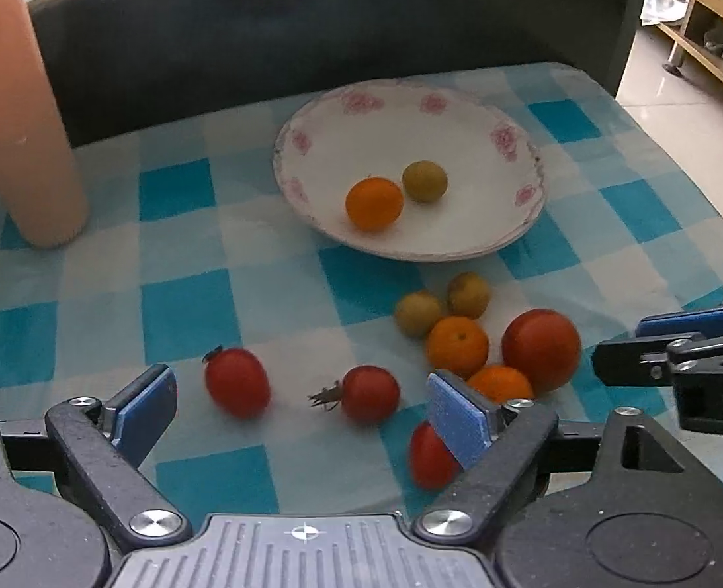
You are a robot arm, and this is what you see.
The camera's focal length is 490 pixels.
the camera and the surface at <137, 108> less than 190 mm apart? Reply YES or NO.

NO.

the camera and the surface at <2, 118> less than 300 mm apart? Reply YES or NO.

YES.

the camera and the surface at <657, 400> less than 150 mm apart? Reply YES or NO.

NO.

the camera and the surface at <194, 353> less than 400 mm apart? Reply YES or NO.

YES.

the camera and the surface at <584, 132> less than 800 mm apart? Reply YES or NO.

YES.

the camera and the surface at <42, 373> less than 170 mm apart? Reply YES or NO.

NO.

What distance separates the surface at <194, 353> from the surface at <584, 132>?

Measured in 3D, the distance from the surface at <194, 353> to the surface at <584, 132> is 363 mm.

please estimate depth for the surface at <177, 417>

In camera coordinates, the surface at <177, 417> has a depth of 235 mm.

